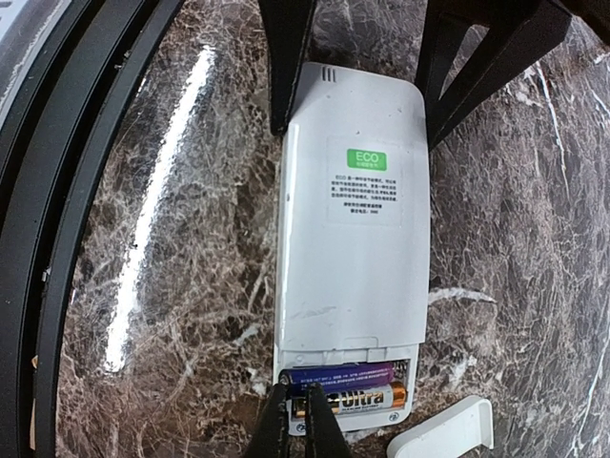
**Question:** Looking at this photo, what's the depth of pixel (x=557, y=276)? In inches, please. Roughly is fine. Return JSON.
**Answer:** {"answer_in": 6}

**Question:** In this picture, how far from the camera is pixel (x=572, y=205)? In inches, please. Roughly is fine. Return JSON.
**Answer:** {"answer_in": 6}

**Question:** I'd like the distance from the camera to pixel (x=61, y=254). In inches, please. Roughly is fine. Return JSON.
**Answer:** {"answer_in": 4}

**Question:** Pixel (x=572, y=205) from pixel (x=228, y=398), distance? In inches, please. Roughly is fine. Return JSON.
**Answer:** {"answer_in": 9}

**Question:** Please tell me whether pixel (x=228, y=398) or pixel (x=500, y=420) is farther from the camera. Return JSON.
**Answer:** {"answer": "pixel (x=500, y=420)"}

**Question:** What's the distance from my viewpoint to pixel (x=403, y=189)? In inches, please. Roughly is fine. Return JSON.
**Answer:** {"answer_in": 4}

